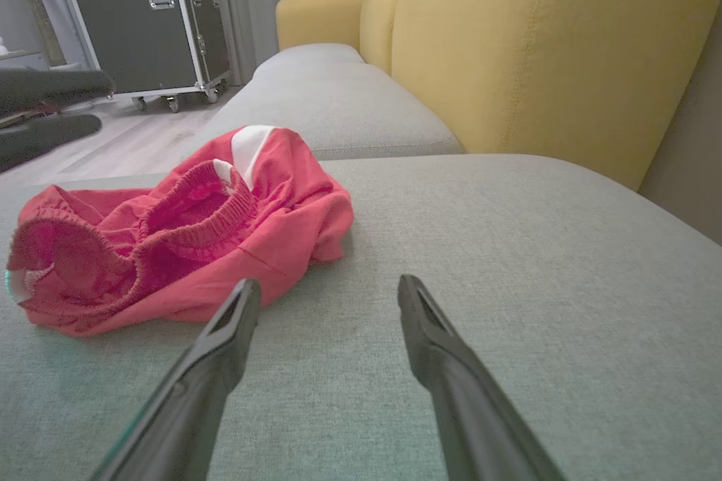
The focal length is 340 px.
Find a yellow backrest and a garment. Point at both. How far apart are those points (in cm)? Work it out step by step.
Yellow backrest: pixel (537, 61), depth ≈ 50.4 cm
Garment: pixel (172, 240), depth ≈ 19.0 cm
Difference in the image plane ≈ 50.2 cm
Depth difference = 50.4 − 19.0 = 31.4 cm
Total distance = √(difference in the image plane² + depth difference²) = √(50.2² + 31.4²) = 59.2 cm
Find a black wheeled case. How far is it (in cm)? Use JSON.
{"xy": [158, 36], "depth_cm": 222.8}
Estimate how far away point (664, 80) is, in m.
0.503
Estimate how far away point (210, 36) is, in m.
2.597
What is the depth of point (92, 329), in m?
0.196
